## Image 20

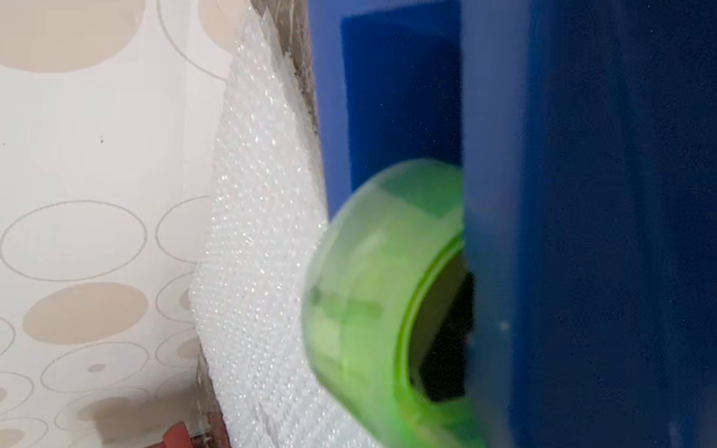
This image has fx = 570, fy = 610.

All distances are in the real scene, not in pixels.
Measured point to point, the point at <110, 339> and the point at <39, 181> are 9.8 inches apart.
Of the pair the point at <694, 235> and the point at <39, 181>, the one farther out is the point at <39, 181>.
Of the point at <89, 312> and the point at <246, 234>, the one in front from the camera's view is the point at <246, 234>.
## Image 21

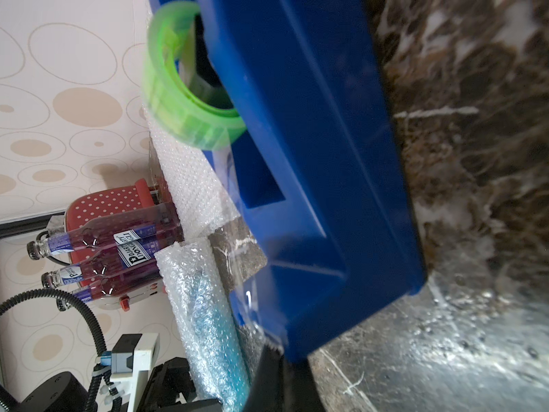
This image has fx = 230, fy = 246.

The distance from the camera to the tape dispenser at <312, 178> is 2.7 inches.
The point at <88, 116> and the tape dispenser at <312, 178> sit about 23.3 inches from each other.
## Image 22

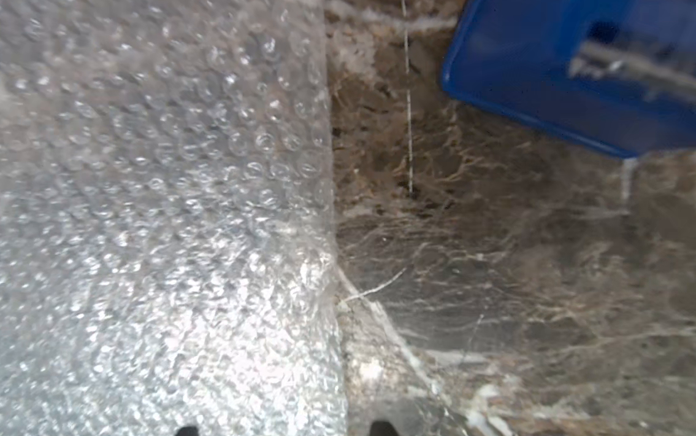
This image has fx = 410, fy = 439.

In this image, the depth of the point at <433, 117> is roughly 5.6 inches.
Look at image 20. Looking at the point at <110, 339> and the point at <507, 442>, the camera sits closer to the point at <507, 442>.
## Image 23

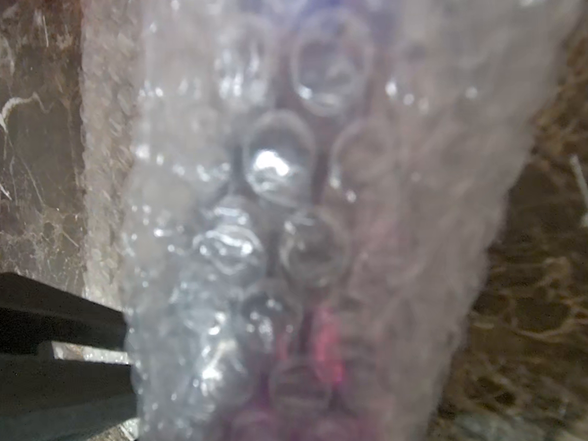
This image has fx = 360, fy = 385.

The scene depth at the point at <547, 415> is 3.2 inches.
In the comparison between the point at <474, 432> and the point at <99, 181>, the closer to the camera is the point at <474, 432>.
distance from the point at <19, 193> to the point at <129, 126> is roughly 5.2 inches
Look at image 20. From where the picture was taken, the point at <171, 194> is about 19.8 inches away.
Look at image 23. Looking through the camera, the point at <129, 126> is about 5.8 inches away.
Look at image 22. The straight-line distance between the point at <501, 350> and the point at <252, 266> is 3.7 inches.
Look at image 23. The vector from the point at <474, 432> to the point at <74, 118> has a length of 7.7 inches.
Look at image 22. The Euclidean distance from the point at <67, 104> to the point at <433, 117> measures 5.5 inches.
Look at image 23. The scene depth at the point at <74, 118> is 6.7 inches.
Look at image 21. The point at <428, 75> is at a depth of 3.1 inches.
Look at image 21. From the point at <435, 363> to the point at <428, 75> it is 4.4 inches.
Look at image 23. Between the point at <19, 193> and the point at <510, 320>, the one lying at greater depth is the point at <19, 193>.
